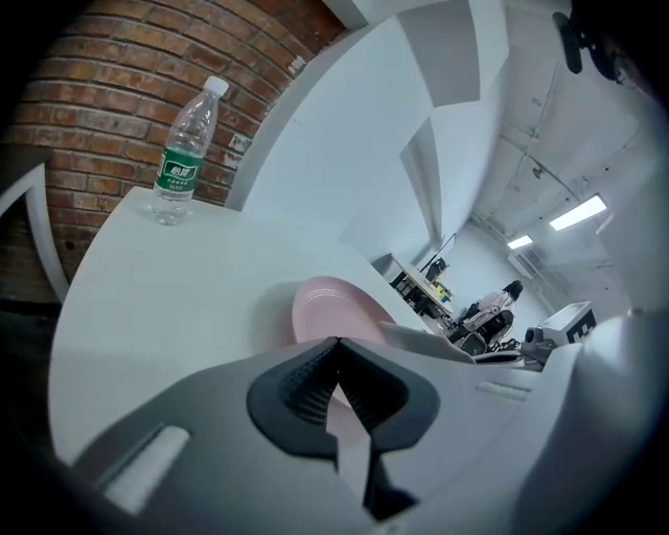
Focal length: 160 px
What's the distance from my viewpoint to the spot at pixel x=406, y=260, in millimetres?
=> 2678 millimetres.
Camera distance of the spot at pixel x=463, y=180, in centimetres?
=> 136.4 centimetres.
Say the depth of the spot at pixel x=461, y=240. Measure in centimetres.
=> 359.8 centimetres.
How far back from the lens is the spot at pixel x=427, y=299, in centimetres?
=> 164.2 centimetres.
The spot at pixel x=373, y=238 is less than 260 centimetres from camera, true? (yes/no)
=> Yes.
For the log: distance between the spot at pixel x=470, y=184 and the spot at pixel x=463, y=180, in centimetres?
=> 58.5 centimetres.
